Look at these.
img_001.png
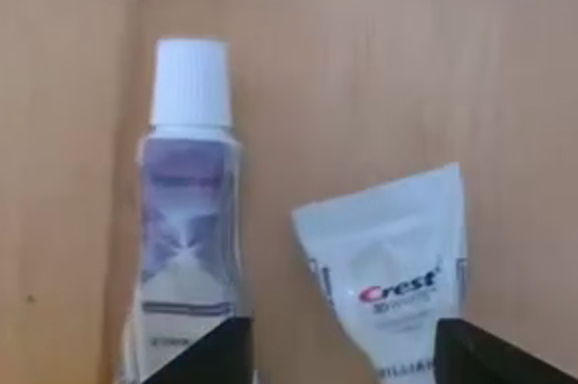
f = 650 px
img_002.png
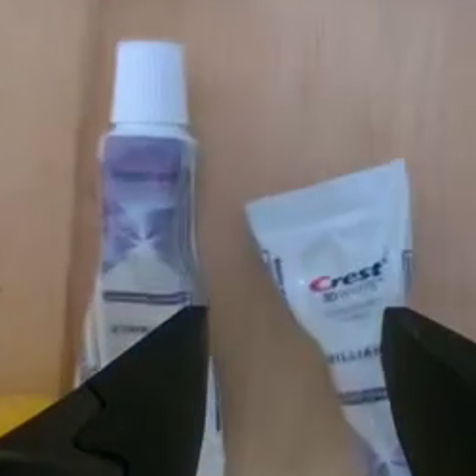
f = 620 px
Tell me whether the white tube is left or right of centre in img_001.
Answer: right
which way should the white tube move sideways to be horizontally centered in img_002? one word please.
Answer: left
